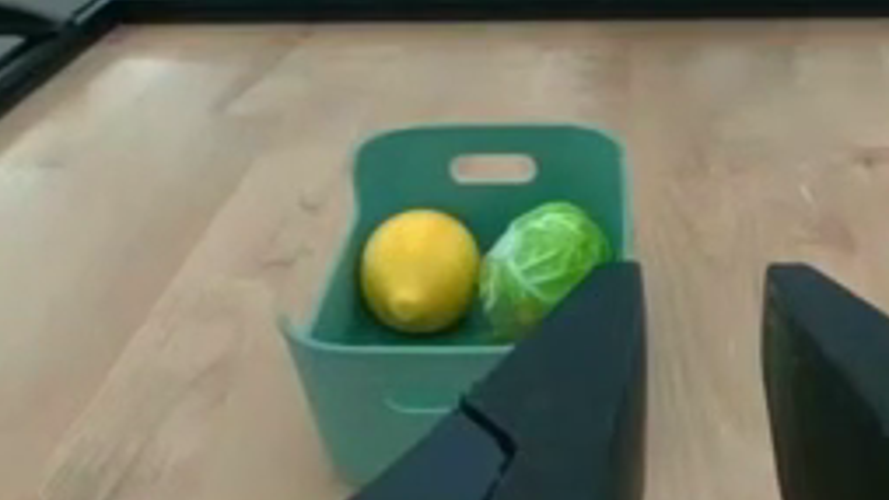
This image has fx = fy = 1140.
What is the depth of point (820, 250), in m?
0.473
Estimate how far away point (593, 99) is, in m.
0.626
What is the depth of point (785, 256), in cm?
47.0
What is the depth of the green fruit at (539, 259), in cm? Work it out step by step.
Actual size: about 5.1 cm
Endpoints: (476, 315), (589, 216)
Size in pixels = sqrt((589 - 476)^2 + (315 - 216)^2) = 150 px
Distance from the camera = focal length * actual size / size in pixels = 1140 * 5.1 / 150 = 38.8 cm
